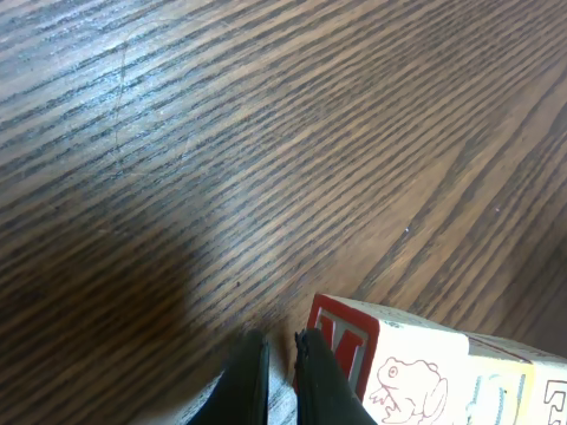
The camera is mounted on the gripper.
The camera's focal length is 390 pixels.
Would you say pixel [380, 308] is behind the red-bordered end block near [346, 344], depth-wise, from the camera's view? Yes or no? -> yes
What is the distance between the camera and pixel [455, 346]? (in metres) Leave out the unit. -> 0.093
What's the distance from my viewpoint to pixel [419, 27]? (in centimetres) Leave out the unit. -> 12.5
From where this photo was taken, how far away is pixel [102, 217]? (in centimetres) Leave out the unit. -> 8.9
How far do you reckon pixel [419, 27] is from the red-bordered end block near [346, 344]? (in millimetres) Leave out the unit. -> 102
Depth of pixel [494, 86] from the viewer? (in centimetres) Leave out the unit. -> 14.1
